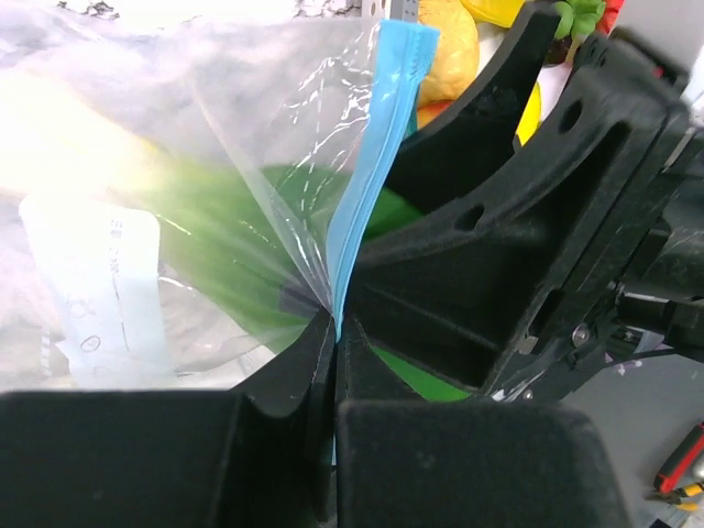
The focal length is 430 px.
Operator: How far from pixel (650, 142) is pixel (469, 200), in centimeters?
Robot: Roughly 4.4 cm.
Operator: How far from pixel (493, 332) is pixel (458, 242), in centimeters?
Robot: Roughly 3.8 cm.
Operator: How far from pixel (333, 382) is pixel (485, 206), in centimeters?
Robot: Roughly 6.0 cm.
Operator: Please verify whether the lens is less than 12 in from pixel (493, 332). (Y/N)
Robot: Y.
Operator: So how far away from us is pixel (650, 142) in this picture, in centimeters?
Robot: Roughly 8.9 cm.
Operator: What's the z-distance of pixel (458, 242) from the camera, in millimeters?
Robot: Roughly 120 mm.
